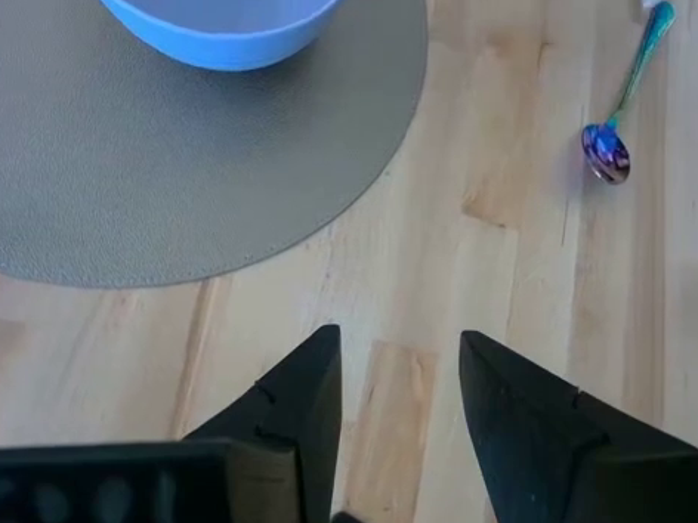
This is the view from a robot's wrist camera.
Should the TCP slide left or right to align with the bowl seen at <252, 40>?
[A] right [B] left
B
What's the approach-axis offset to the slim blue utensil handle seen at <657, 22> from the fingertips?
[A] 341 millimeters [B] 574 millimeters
A
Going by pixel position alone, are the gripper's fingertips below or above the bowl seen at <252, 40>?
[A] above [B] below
B
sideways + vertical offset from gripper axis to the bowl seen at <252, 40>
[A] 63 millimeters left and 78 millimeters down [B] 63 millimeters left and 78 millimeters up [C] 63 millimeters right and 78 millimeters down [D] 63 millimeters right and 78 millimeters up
B
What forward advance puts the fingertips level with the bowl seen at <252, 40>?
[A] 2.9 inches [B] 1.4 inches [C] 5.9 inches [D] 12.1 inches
C
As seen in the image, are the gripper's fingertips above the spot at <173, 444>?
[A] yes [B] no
A
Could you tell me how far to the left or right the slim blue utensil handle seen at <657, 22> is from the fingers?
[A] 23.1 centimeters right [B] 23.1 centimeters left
A
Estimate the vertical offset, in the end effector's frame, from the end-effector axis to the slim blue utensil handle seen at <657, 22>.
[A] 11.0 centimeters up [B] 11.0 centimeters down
A
